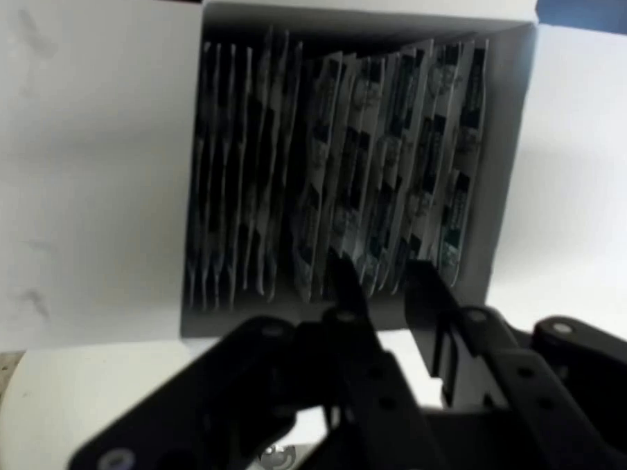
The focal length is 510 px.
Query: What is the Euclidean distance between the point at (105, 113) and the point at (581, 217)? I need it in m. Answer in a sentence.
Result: I get 0.148 m.
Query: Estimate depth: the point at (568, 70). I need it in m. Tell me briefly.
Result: Estimated at 0.163 m.
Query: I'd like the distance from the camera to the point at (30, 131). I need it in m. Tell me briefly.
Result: About 0.118 m from the camera.
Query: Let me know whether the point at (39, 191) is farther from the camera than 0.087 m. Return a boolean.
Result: true
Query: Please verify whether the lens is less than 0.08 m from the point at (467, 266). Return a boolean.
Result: false
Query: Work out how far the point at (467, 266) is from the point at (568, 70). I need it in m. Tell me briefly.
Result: Close to 0.072 m.
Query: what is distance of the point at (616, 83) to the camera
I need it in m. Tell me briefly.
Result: Close to 0.162 m.
